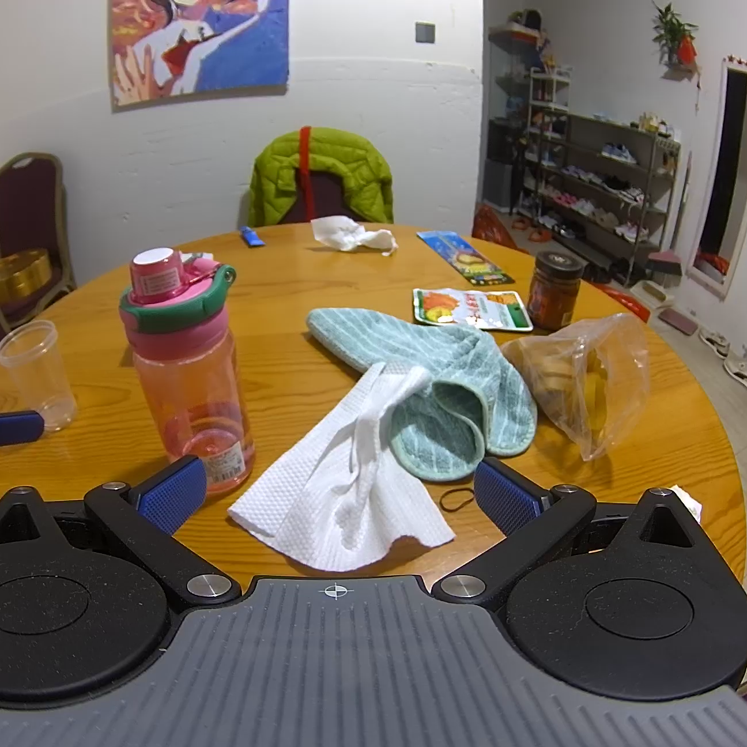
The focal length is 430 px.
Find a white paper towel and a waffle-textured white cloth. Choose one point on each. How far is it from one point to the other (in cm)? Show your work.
White paper towel: at (339, 232), depth ~ 75.5 cm
Waffle-textured white cloth: at (336, 500), depth ~ 32.1 cm
Offset across the image ~ 34.6 cm
Depth offset = 75.5 - 32.1 = 43.4 cm
Total distance = sqrt(offset across the image**2 + depth offset**2) = sqrt(34.6**2 + 43.4**2) = 55.5 cm
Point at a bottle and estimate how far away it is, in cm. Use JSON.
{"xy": [173, 310], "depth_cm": 24.0}
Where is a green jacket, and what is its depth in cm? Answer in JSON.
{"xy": [346, 154], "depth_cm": 150.3}
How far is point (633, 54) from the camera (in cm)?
197.4
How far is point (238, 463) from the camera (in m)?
0.32
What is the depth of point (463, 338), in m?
0.45
